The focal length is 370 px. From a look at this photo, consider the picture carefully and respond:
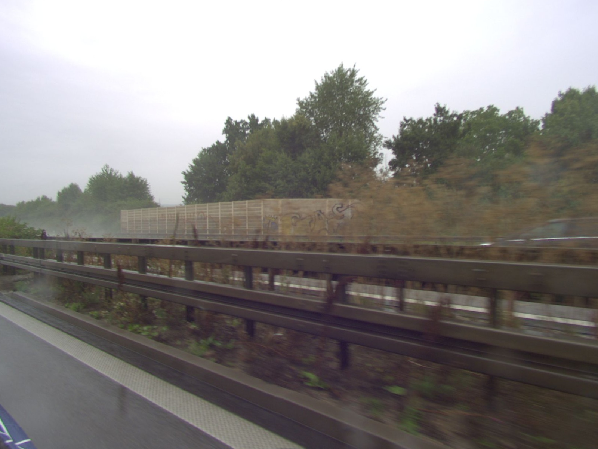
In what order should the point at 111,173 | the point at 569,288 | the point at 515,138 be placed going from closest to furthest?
1. the point at 569,288
2. the point at 515,138
3. the point at 111,173

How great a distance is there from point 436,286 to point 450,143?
28858 millimetres

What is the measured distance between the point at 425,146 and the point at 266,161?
1500cm

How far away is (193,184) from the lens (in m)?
59.3

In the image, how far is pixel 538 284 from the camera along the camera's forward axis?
8.14ft

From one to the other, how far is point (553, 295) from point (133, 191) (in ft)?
257

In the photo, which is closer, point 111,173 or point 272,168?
point 272,168

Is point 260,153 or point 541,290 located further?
point 260,153

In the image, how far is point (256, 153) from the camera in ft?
140

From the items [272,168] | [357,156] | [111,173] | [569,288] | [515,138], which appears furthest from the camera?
[111,173]

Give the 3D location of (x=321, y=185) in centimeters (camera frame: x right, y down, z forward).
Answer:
(201, -339, 3286)

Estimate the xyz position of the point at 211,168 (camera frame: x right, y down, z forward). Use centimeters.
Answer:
(-1395, -870, 5919)

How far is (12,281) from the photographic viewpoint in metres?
11.4

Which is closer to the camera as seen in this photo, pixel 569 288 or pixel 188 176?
pixel 569 288

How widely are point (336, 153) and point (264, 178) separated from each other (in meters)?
7.73

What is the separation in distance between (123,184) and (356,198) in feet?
189

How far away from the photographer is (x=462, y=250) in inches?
162

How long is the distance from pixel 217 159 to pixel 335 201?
38373mm

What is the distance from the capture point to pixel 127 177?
7309 centimetres

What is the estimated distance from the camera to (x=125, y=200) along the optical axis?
235ft

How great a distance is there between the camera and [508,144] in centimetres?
3884

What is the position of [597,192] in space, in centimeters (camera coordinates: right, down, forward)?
(268, -28, 344)

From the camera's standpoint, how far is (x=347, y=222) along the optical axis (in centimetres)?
3226
